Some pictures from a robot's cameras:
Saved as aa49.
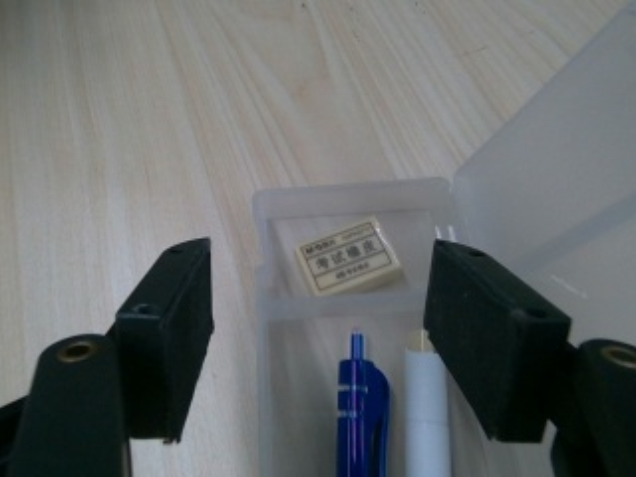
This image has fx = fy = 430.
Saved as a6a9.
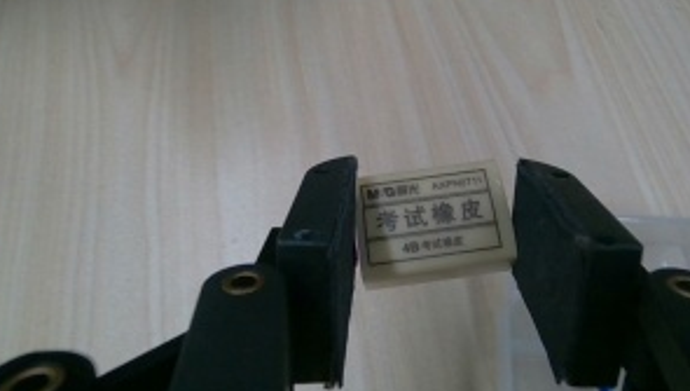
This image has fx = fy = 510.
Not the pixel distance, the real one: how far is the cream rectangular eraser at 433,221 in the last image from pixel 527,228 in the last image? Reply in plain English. Straight line: 1.6cm.
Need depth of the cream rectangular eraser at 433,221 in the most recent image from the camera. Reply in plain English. The depth is 8.8cm.
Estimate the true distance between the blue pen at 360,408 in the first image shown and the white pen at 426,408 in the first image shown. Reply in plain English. Estimated: 1.9cm.
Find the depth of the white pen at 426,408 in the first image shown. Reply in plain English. I'd estimate 13.3cm.
